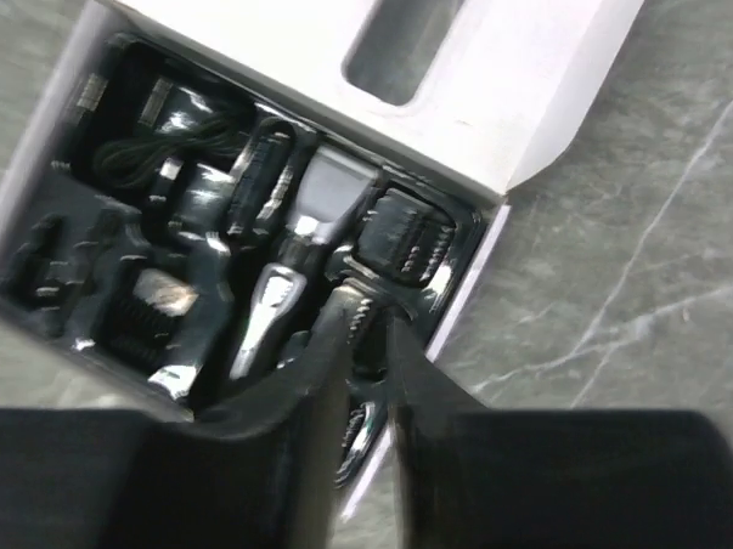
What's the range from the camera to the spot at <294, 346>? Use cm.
About 28.8 cm.
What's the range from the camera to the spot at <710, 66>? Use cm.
About 30.7 cm.
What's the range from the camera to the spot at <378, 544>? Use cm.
About 33.7 cm.
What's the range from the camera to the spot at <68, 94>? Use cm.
About 28.9 cm.
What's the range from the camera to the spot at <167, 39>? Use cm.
About 28.5 cm.
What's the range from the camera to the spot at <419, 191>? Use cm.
About 27.8 cm.
